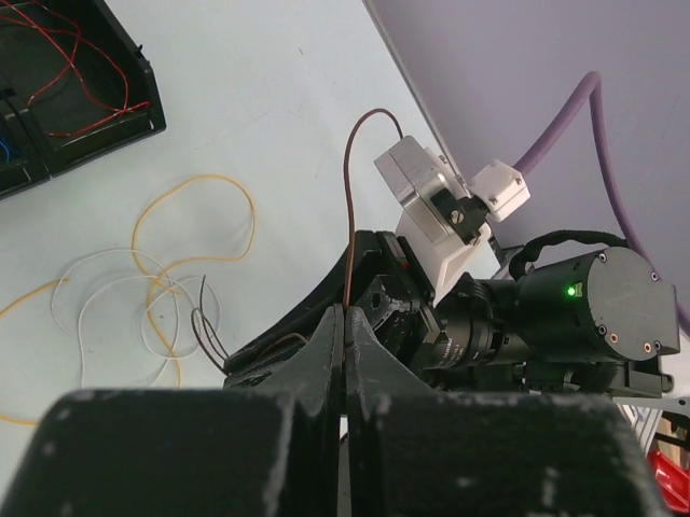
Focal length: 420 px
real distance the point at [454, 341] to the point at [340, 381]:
168mm
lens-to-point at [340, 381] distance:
87mm
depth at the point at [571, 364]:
266mm
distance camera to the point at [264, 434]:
32mm
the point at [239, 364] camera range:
257mm
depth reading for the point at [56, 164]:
382mm
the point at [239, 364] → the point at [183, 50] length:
423mm
